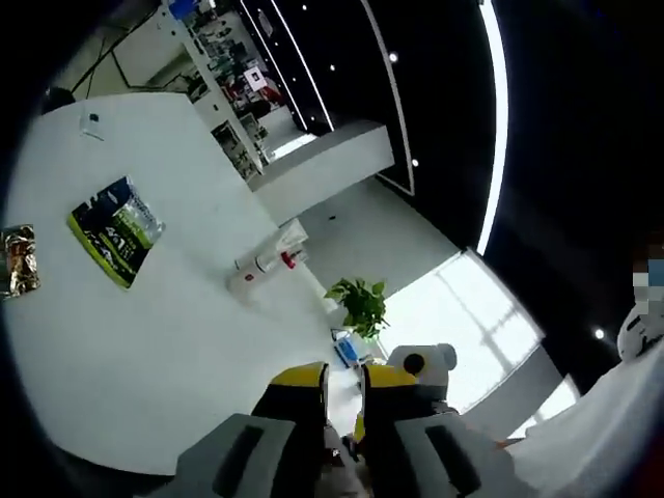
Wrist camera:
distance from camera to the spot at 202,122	69 centimetres.
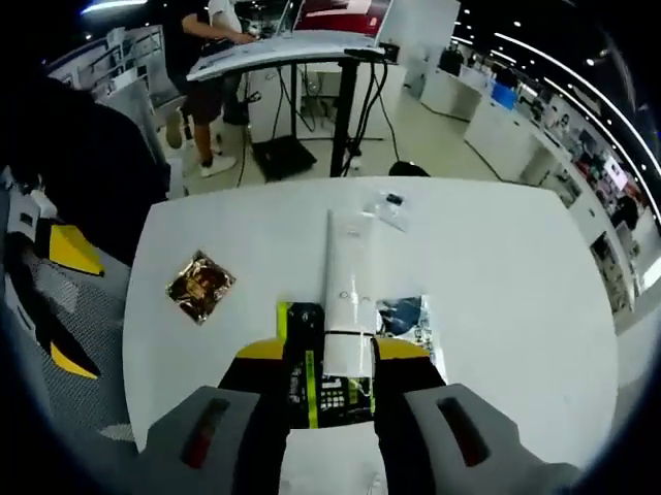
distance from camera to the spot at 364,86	139 centimetres.
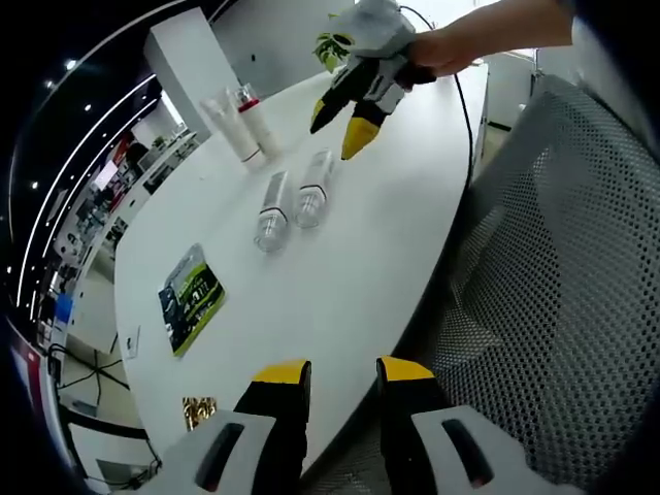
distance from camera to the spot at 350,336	16 centimetres.
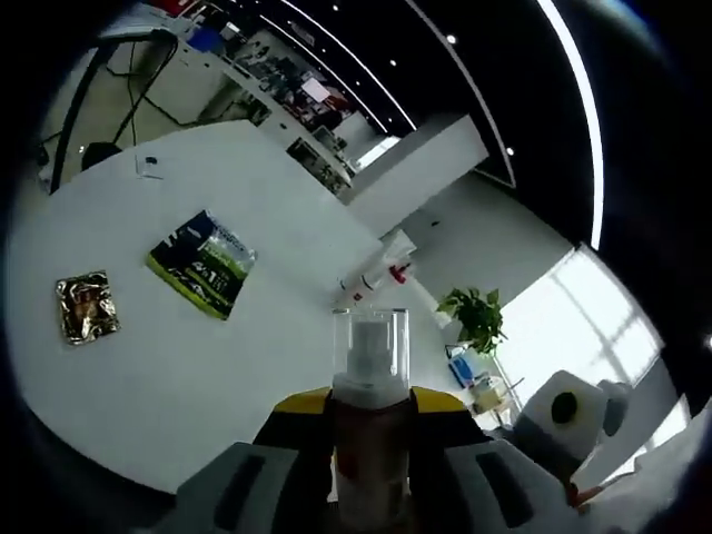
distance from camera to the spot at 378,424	8 centimetres.
